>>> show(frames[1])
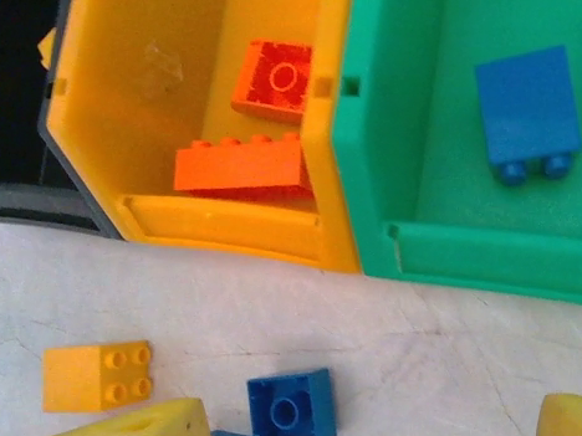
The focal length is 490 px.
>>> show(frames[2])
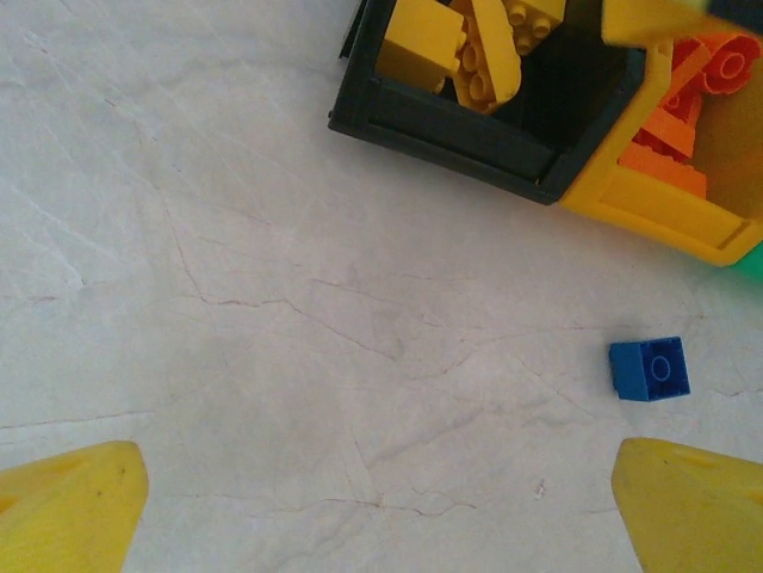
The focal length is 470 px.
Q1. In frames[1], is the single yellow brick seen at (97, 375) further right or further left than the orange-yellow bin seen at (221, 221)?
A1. Left.

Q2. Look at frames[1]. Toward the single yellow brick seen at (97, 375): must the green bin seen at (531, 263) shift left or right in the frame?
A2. Left.

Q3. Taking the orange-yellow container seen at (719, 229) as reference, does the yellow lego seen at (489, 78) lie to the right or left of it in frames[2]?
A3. Left.

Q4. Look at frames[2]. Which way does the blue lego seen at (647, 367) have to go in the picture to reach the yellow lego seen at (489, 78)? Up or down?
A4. Up.

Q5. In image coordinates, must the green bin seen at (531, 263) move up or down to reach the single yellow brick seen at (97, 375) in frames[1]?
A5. Down.

